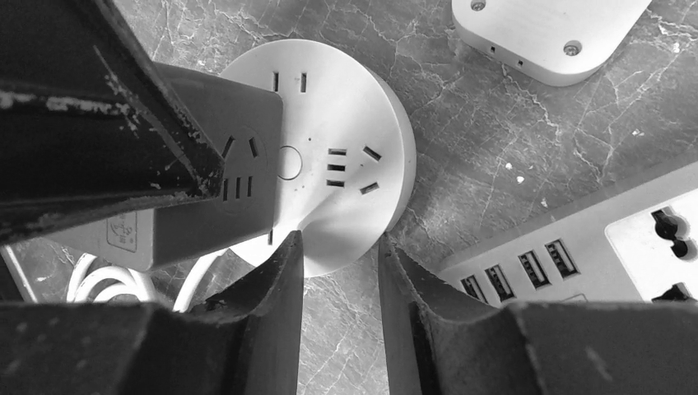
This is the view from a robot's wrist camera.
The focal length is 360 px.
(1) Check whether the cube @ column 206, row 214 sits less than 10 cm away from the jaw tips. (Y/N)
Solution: Y
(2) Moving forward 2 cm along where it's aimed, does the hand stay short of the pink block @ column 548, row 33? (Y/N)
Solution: Y
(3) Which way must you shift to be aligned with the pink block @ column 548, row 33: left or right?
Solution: The pink block @ column 548, row 33? right.
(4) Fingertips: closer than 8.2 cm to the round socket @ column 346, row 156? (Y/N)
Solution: Y
